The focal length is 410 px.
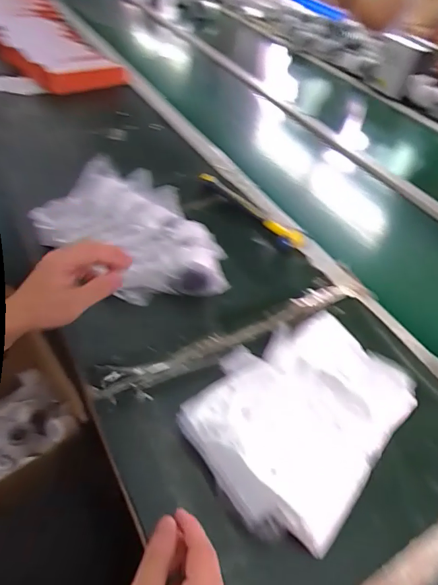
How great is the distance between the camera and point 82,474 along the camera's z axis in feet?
2.375

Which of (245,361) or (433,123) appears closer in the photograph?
(245,361)

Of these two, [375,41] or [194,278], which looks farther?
[375,41]

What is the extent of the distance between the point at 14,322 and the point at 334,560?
0.396 metres

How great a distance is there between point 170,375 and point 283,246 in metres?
0.314

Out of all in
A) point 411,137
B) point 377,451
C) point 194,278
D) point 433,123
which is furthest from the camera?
point 411,137

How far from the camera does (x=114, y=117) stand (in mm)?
987

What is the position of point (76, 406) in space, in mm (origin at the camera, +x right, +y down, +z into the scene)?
(-352, 281, 1020)

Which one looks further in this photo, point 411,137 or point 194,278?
point 411,137

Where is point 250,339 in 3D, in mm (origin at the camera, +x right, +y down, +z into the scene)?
(43, 63, 561)

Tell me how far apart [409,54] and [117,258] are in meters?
1.175

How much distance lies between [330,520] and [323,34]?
5.351ft

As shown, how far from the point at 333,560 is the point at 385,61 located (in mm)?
1336

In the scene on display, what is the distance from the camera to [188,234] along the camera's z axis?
0.617 metres

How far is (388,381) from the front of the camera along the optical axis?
1.569 ft

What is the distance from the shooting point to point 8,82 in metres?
1.049

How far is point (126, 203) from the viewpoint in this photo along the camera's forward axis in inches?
25.90

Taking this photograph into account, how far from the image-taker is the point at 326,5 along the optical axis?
5.978ft

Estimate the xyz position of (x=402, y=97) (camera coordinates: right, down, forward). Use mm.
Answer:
(556, -590, 1251)

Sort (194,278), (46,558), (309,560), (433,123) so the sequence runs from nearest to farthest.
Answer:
(309,560) < (194,278) < (46,558) < (433,123)

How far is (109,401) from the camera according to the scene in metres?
0.489

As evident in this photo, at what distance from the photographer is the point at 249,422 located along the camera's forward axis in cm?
42.8

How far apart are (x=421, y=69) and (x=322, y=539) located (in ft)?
4.305
